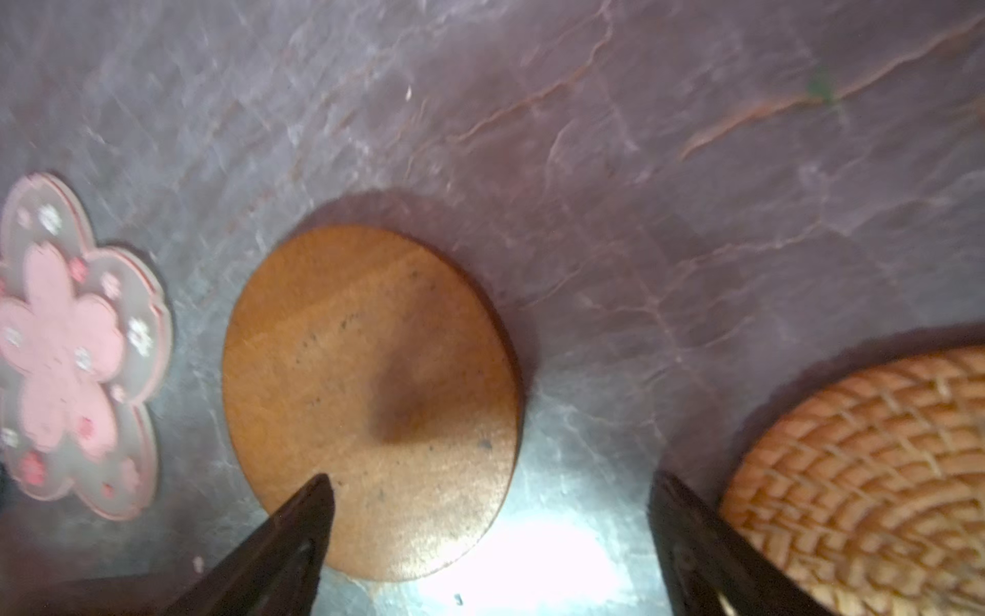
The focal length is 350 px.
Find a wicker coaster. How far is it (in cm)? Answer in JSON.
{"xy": [857, 493], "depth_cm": 8.1}
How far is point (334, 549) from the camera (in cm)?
11.6
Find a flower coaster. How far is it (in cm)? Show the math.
Location: (83, 311)
Edge pixels: (85, 216), (85, 502)
Apparent span = 502 - 216 = 286 px
Physical span ≈ 13.0 cm
Distance = focal length * physical span / apparent span = 350 * 13.0 / 286 = 15.9 cm
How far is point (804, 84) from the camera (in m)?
0.080
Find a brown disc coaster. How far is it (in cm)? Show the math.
Location: (371, 390)
Edge pixels: (286, 242), (456, 559)
Apparent span = sqrt((456 - 286)^2 + (559 - 242)^2) = 360 px
Physical span ≈ 10.6 cm
Distance = focal length * physical span / apparent span = 350 * 10.6 / 360 = 10.3 cm
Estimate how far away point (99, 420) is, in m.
0.162
